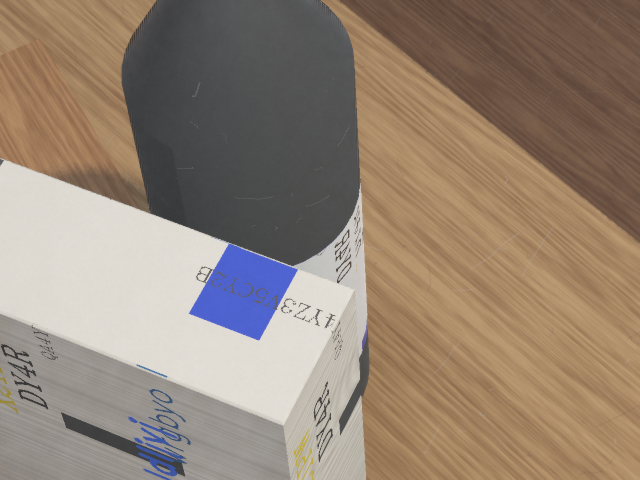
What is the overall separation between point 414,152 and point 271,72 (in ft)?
1.008

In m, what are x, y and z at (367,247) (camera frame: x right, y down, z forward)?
(0.024, 0.004, 0.936)

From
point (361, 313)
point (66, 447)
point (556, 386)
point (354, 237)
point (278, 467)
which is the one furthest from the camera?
point (556, 386)

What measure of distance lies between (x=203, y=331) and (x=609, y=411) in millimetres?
351

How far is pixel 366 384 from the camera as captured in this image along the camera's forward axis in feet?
2.920

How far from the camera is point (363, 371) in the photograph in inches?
34.36

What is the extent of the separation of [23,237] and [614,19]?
1330 millimetres

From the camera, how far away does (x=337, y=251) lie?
2.497 feet

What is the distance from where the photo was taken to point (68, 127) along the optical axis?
983 mm

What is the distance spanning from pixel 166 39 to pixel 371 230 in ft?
0.956

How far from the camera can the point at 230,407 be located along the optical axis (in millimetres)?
566

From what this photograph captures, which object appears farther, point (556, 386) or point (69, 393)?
point (556, 386)

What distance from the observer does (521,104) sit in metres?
1.803

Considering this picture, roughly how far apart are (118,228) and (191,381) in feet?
0.203

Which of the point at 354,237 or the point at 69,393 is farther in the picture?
the point at 354,237

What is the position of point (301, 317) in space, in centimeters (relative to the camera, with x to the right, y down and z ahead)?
(-0.6, 2.4, 57.9)

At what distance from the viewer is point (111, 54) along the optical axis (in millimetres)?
1011

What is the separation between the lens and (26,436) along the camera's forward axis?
26.20 inches

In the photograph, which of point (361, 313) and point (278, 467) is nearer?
point (278, 467)

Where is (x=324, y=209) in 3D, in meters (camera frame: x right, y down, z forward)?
(0.002, -0.012, 0.729)

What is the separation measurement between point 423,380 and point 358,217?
14.8 cm

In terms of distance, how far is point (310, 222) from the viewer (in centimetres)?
72.8

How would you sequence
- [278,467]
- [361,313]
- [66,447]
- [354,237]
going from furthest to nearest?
[361,313], [354,237], [66,447], [278,467]
